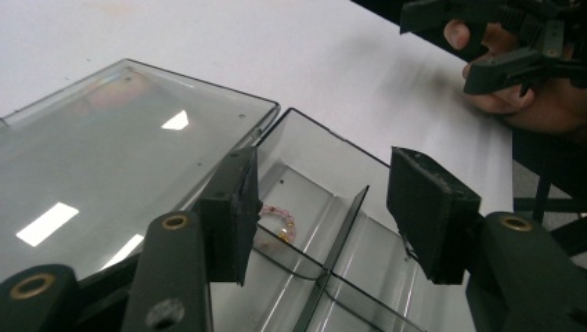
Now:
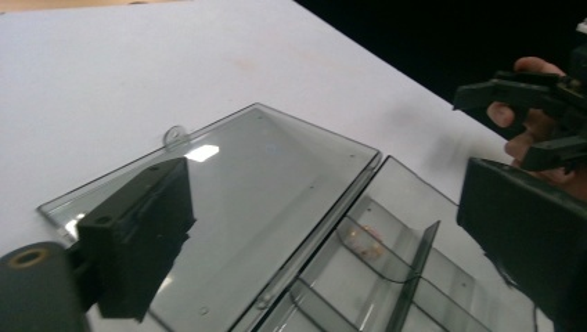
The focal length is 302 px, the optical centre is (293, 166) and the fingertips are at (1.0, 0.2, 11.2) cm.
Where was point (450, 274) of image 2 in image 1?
[389, 247]
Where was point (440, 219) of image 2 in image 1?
[369, 184]
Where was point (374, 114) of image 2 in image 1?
[303, 52]
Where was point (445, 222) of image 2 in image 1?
[373, 187]
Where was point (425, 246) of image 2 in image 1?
[349, 223]
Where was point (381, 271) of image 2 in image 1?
[289, 266]
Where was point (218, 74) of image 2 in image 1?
[73, 24]
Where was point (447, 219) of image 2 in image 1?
[377, 183]
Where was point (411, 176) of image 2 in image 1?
[325, 132]
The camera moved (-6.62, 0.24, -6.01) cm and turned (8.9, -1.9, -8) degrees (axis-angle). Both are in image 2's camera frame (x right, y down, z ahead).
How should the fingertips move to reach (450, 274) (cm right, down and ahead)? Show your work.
In image 1: (389, 247)
Lens distortion: small
Without the rotation = (389, 247) rotated by (-8.9, 1.9, 8) degrees = (390, 316)
Disparity in x = 390 - 450 = -60 px
Pixels from centre = 390 - 293 = 97 px
Depth = (focal length * move right - pixels from centre * move ahead) / disparity = (302 * (-6.62) - 97 * (-6.01)) / (-60) = (-1999.24 - (-582.97)) / (-60) = -1416.27 / (-60) = 23.6 cm
Right of the camera ~ 12.4 cm
Down from the camera ~ 8.6 cm
Offset = (right, down, depth) - fingertips = (12.4, 8.6, 23.6) - (1.0, 0.2, 11.2) = (11.4, 8.4, 12.4) cm
Between the fingers? no
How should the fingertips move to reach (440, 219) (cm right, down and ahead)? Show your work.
In image 1: (369, 184)
Lens distortion: small
Without the rotation = (369, 184) rotated by (-8.9, 1.9, 8) degrees = (375, 244)
Disparity in x = 375 - 440 = -65 px
Pixels from centre = 375 - 293 = 82 px
Depth = (focal length * move right - pixels from centre * move ahead) / disparity = (302 * (-6.62) - 82 * (-6.01)) / (-65) = (-1999.24 - (-492.82)) / (-65) = -1506.42 / (-65) = 23.2 cm
Right of the camera = (x - centre x) * depth / focal length = (440 - 293) * 23.2 / 302 = 11.3 cm
Down from the camera = (y - centre y) * depth / focal length = (219 - 166) * 23.2 / 302 = 4.1 cm
Offset = (right, down, depth) - fingertips = (11.3, 4.1, 23.2) - (1.0, 0.2, 11.2) = (10.3, 3.9, 12.0) cm
Between the fingers? no
